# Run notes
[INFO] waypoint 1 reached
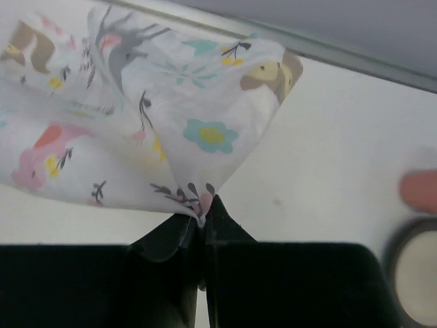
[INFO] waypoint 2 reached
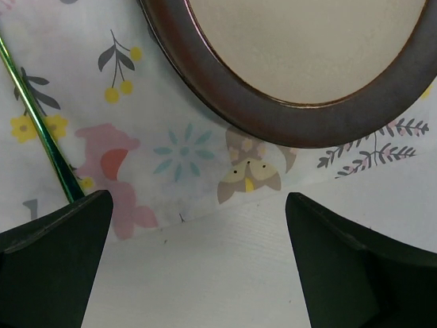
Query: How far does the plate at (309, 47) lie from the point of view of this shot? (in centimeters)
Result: 20.4 cm.
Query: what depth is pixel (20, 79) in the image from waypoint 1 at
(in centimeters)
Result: 34.8 cm.
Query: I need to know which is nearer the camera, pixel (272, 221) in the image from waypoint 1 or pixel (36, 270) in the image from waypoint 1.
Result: Pixel (36, 270) in the image from waypoint 1.
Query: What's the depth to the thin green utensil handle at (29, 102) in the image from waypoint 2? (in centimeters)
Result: 15.8 cm.
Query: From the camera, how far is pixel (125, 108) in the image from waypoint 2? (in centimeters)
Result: 17.7 cm.
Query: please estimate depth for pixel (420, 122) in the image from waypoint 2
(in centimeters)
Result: 26.1 cm.
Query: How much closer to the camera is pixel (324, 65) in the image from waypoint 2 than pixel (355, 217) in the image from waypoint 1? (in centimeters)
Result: 24.8 cm.
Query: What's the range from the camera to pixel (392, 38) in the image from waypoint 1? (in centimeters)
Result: 39.1 cm.
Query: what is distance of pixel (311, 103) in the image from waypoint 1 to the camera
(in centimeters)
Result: 44.4 cm.
